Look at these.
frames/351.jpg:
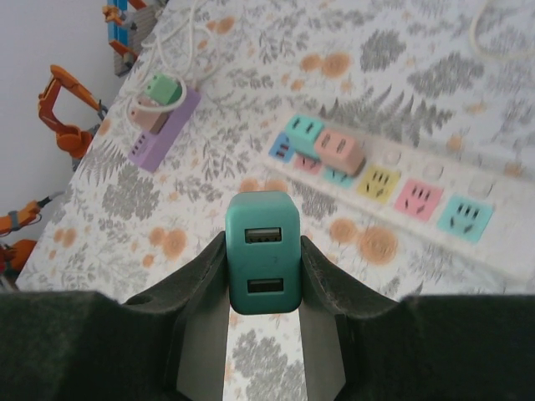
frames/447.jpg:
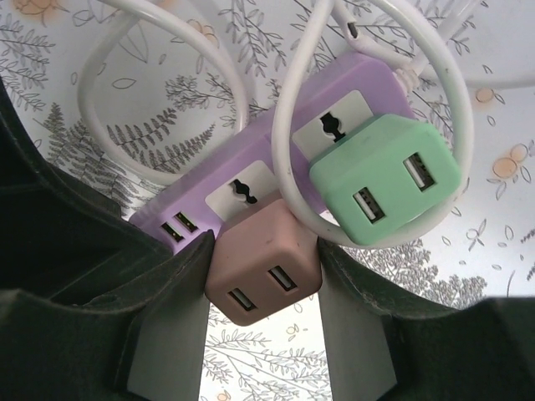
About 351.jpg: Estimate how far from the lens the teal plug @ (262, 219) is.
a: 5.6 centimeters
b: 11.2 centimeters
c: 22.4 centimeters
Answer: b
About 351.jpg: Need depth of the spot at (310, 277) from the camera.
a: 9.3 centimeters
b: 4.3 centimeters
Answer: a
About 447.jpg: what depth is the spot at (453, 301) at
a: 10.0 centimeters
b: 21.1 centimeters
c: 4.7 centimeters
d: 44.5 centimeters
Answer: b
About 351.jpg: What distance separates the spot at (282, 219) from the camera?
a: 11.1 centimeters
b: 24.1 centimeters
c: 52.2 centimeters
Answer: a
